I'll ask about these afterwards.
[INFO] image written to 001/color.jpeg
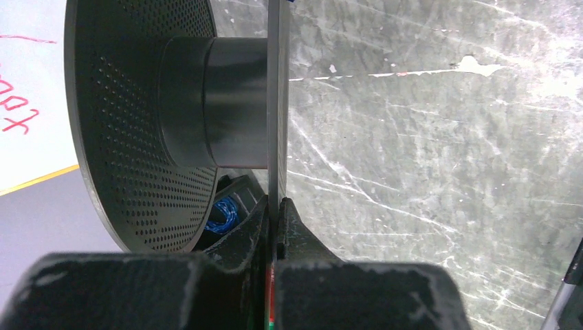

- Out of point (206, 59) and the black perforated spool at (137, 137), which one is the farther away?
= point (206, 59)
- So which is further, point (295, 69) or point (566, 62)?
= point (295, 69)
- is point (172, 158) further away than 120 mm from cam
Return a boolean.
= True
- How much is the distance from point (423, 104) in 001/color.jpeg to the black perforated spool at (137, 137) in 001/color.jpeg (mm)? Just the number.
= 266
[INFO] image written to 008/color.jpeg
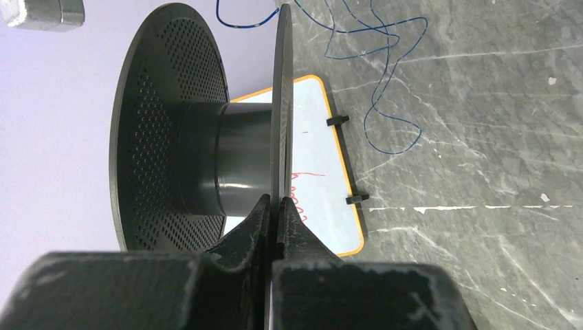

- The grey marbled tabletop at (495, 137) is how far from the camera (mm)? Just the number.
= 323
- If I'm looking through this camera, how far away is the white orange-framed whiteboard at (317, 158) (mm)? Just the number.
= 571
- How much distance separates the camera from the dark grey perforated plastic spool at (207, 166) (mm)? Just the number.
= 160
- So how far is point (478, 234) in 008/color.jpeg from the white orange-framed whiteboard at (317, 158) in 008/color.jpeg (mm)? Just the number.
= 293
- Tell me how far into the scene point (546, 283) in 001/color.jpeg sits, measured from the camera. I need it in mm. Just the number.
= 357
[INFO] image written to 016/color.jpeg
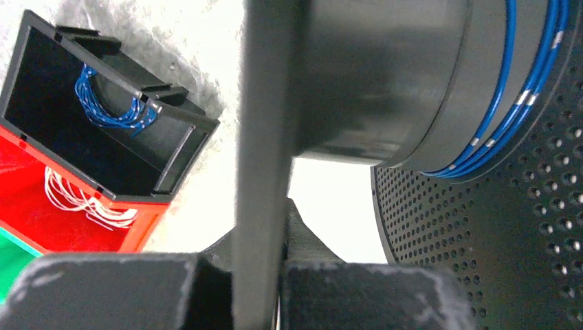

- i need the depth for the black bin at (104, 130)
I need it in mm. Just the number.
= 362
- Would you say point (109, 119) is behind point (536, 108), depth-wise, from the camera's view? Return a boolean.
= True
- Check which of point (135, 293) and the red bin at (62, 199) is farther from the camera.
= red bin at (62, 199)
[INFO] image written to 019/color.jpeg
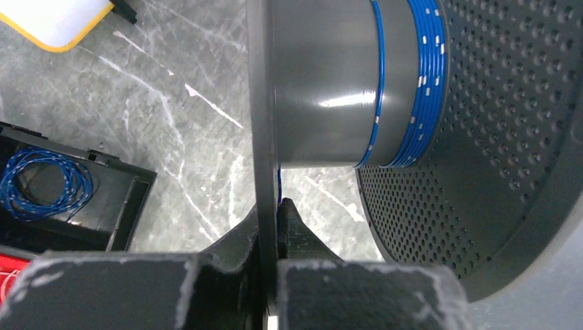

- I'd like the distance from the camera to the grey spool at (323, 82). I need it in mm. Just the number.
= 111
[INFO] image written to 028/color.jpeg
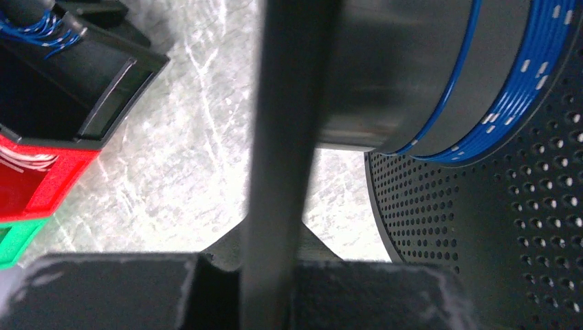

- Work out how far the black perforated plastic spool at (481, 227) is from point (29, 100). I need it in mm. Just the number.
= 338
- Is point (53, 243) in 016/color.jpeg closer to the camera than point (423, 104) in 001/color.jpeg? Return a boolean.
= False
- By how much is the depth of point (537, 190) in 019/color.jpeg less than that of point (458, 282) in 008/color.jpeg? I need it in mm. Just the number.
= 333
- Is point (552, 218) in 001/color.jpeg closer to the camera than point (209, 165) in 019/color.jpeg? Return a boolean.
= True
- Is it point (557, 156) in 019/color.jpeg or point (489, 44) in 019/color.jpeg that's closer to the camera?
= point (557, 156) in 019/color.jpeg
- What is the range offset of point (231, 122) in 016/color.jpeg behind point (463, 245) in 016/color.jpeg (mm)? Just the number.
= 234
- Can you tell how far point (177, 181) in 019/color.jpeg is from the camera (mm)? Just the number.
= 403
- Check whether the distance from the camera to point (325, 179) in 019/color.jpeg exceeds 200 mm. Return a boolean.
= True
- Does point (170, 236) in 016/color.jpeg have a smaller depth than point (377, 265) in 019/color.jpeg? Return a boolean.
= False
